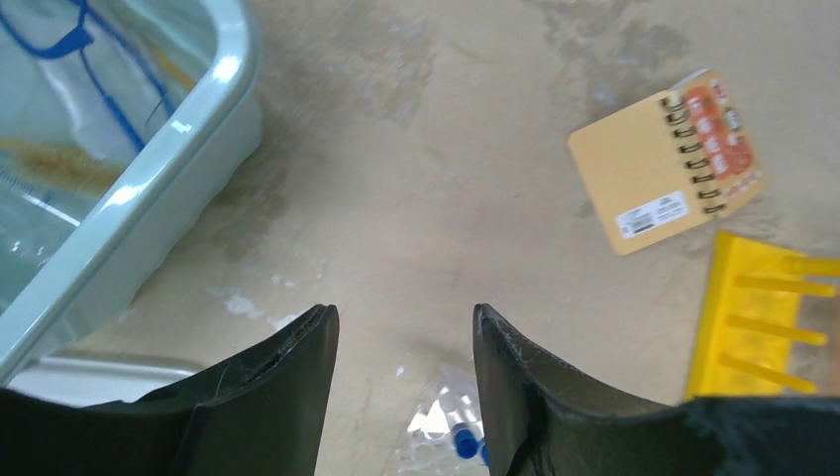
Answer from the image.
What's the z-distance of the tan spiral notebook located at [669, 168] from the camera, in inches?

12.5 inches

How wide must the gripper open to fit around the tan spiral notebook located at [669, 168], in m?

0.139 metres

